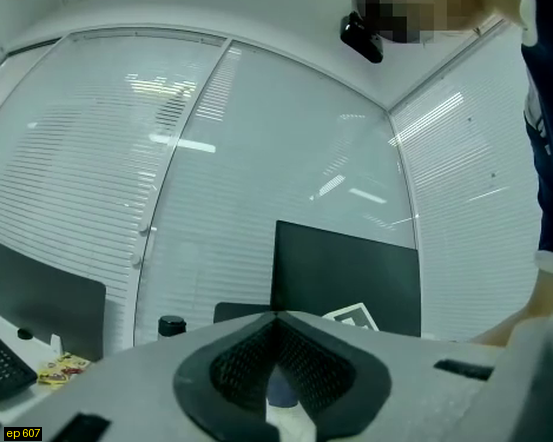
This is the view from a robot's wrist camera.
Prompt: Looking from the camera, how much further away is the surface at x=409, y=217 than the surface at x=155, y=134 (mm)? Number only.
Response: 405

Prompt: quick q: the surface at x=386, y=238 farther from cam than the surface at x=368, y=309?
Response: yes

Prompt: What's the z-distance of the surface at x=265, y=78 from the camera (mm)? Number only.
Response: 813

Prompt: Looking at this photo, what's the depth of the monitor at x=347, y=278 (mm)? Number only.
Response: 440

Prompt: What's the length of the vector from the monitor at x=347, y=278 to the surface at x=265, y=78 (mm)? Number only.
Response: 1023

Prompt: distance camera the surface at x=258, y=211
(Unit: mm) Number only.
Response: 609

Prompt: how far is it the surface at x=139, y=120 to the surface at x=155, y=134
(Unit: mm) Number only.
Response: 107

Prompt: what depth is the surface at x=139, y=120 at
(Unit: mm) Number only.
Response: 528

